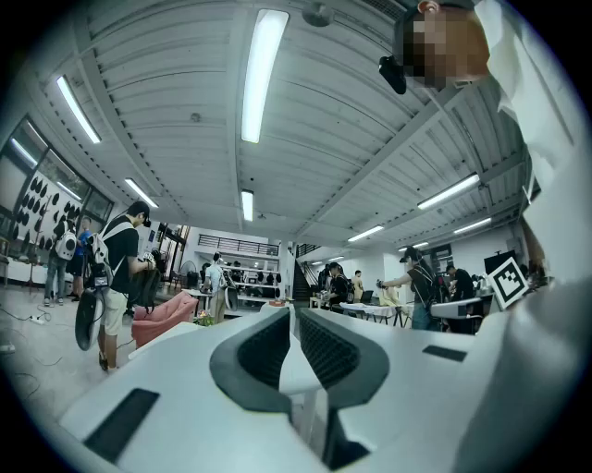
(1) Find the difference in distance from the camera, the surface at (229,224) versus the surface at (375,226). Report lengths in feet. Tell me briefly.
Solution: It's 4.8 ft farther away.
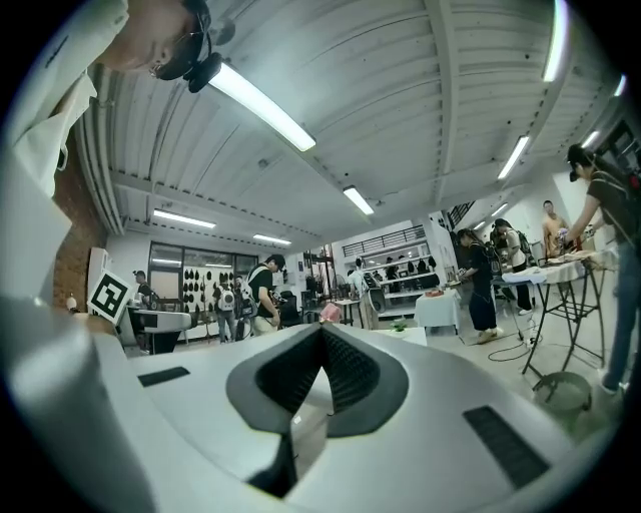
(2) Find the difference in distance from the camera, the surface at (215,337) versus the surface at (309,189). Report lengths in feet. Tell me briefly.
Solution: It's 1.9 ft farther away.
